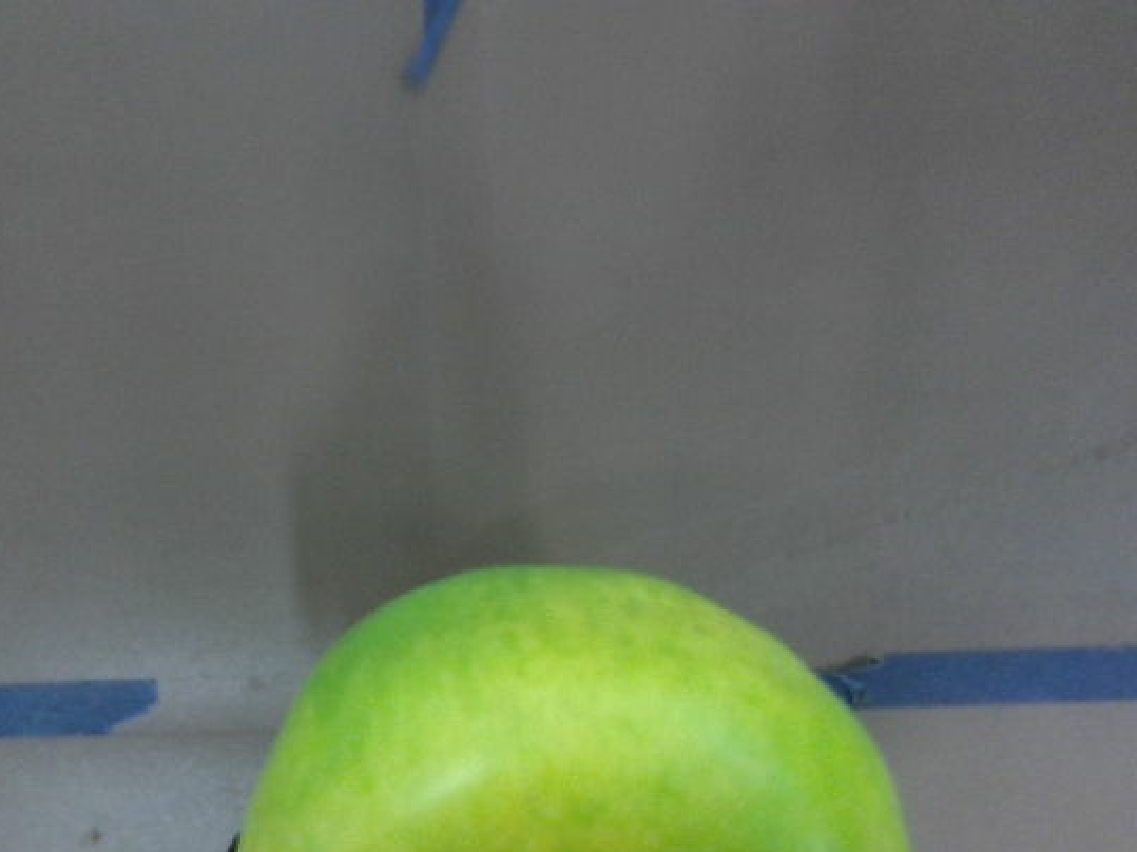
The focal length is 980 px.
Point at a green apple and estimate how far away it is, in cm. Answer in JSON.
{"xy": [553, 789], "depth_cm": 10.5}
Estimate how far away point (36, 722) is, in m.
0.170
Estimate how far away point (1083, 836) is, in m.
0.172
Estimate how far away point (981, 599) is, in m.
0.164
